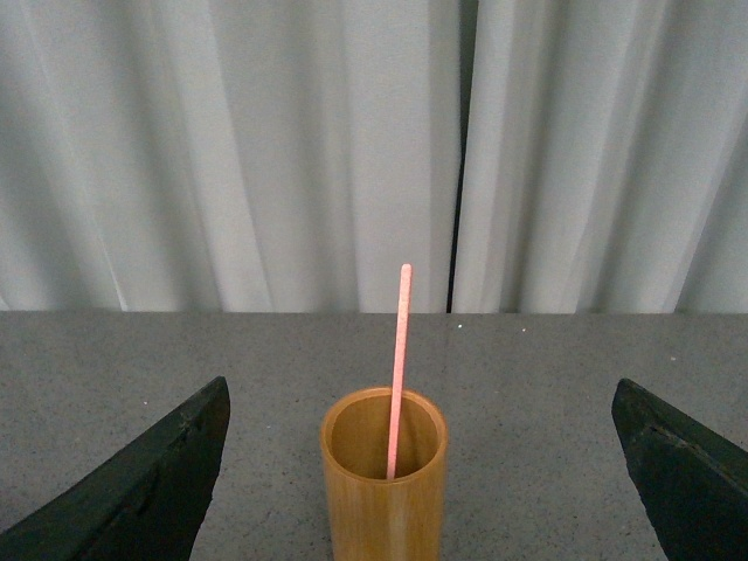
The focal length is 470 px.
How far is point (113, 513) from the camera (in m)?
0.063
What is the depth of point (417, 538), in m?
0.288
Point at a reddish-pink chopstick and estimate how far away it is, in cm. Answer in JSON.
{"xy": [406, 274], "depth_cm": 31.0}
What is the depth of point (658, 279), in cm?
62.0
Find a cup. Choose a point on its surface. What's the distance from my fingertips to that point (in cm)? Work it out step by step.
Where the fingertips would meet: pixel (411, 391), depth ≈ 10.0 cm
Cup: pixel (382, 520), depth ≈ 27.1 cm
Ahead = object depth − fingertip depth = 27.1 − 10.0 = 17.1 cm
Right of the fingertips ≈ -0.3 cm
Down from the fingertips ≈ 11.5 cm
Straight-line distance = √(ahead² + right² + down²) = √(17.1² + (-0.3)² + 11.5²) = 20.6 cm
